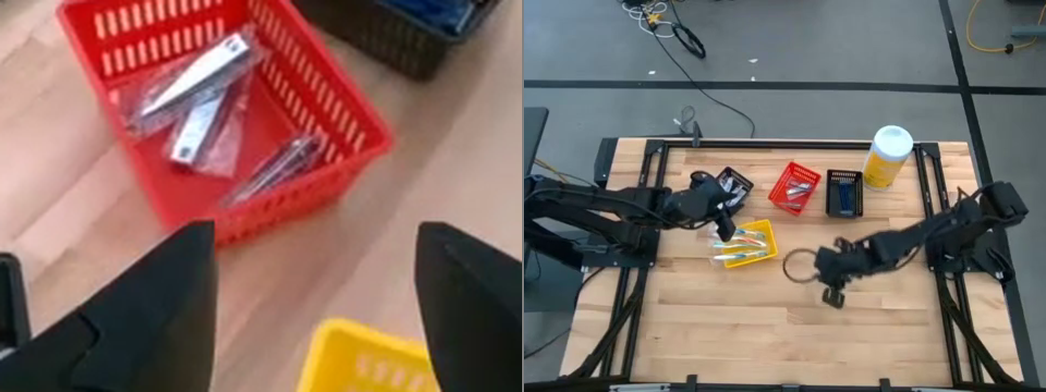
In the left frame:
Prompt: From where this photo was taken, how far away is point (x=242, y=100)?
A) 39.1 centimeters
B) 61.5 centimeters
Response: A

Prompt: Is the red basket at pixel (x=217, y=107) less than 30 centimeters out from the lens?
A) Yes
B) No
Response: B

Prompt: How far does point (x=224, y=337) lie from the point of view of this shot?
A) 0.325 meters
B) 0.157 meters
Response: A

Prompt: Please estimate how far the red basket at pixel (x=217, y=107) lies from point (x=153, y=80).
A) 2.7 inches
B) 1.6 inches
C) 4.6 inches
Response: B

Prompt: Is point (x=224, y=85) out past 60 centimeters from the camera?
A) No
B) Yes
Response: A

